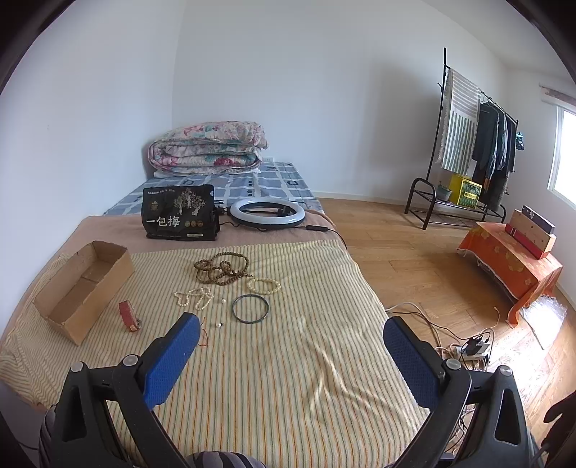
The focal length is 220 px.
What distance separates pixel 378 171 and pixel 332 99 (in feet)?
2.62

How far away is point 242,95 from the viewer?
1.38 metres

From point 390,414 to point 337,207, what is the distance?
1688 mm

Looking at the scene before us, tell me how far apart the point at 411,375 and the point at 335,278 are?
0.43 meters

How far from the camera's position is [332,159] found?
178.0 cm

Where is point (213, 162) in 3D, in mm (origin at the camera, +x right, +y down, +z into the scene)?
(-460, -526, 1210)

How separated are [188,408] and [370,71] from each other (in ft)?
7.33

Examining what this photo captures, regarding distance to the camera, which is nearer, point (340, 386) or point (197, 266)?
point (340, 386)

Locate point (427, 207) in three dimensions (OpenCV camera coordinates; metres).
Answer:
(1.494, -0.466, 2.043)

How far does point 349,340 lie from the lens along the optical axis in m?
0.35

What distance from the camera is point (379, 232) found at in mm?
1485

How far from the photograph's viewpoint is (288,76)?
4.403 ft

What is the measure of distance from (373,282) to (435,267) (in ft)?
1.66

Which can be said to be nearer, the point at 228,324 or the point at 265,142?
the point at 228,324

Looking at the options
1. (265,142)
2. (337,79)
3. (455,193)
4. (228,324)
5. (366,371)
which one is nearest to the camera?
(366,371)

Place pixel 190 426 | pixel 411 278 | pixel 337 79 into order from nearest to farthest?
1. pixel 190 426
2. pixel 411 278
3. pixel 337 79

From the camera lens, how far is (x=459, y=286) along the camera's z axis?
100.6cm

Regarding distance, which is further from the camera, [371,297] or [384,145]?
[384,145]

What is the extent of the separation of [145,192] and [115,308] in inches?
13.91

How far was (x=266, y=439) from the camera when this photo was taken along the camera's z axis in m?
0.21

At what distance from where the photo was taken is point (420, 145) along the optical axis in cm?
173.6

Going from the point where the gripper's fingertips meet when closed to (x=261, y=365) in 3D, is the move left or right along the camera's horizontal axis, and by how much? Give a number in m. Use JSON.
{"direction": "left", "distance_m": 0.045}

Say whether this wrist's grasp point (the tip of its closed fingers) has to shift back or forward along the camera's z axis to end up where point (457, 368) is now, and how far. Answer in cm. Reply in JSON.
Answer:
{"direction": "back", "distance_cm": 7.4}

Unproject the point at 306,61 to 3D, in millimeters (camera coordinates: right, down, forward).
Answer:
(129, -1491, 1279)

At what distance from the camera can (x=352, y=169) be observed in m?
1.85

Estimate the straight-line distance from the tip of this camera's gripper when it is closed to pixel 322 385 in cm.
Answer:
23.0

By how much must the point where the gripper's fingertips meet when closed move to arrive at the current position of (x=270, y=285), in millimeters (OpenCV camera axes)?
(-41, 38, 334)
